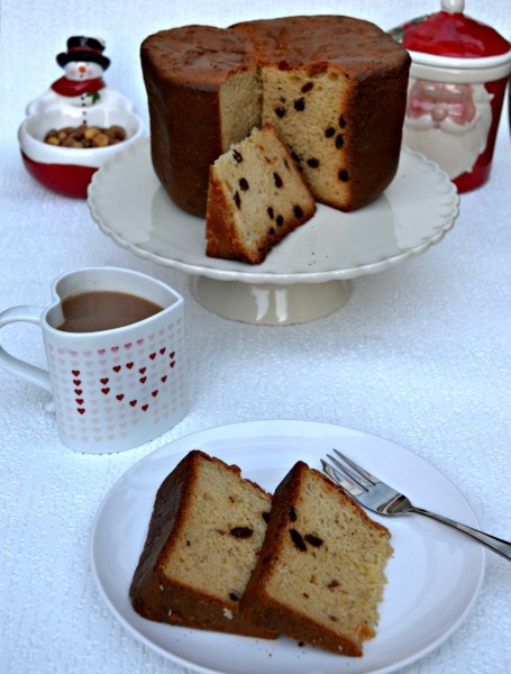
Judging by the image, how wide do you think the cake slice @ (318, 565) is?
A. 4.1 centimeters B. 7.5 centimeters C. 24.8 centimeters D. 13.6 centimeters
B

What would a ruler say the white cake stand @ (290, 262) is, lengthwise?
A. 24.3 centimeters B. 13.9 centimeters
A

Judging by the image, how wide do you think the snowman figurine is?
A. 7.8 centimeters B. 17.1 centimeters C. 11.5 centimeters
A

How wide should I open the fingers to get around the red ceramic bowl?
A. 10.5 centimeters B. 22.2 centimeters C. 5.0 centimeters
A

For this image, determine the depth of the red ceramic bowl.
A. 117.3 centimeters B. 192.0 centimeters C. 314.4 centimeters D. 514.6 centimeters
A

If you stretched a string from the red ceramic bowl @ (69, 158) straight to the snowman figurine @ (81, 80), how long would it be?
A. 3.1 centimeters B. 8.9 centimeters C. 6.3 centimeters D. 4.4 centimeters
B

